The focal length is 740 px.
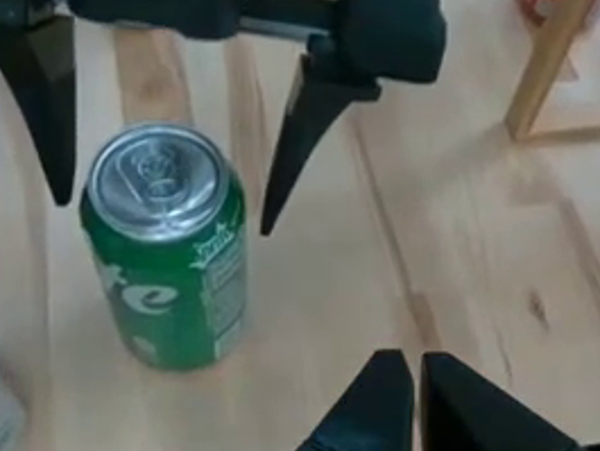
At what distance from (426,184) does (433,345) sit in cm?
10.6

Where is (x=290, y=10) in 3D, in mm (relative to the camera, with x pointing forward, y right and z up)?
(271, -3, 77)

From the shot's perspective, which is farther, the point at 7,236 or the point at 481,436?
the point at 7,236

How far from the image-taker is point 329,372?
0.378 metres

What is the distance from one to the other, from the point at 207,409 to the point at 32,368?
89mm

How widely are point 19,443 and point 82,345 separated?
0.180 feet

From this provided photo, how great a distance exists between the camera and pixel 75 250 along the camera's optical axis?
16.15 inches

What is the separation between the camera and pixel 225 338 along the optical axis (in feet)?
1.190

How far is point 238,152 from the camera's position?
17.82 inches

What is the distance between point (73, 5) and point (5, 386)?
17.9 centimetres

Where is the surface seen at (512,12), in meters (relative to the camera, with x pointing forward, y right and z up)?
(0.535, 0.157, 0.156)

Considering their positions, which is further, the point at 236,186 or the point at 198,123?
the point at 198,123

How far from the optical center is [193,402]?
367mm

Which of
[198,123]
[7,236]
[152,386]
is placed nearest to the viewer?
[152,386]

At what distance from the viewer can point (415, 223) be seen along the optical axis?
43.1cm

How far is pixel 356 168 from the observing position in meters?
0.450

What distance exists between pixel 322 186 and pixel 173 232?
0.177m

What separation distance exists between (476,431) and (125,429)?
12.25 inches

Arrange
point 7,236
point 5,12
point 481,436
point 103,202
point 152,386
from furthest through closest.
point 7,236, point 152,386, point 103,202, point 5,12, point 481,436

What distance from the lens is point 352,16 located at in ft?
0.830

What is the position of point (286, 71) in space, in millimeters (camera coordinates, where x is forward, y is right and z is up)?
(492, -8, 101)

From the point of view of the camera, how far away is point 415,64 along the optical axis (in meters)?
0.258
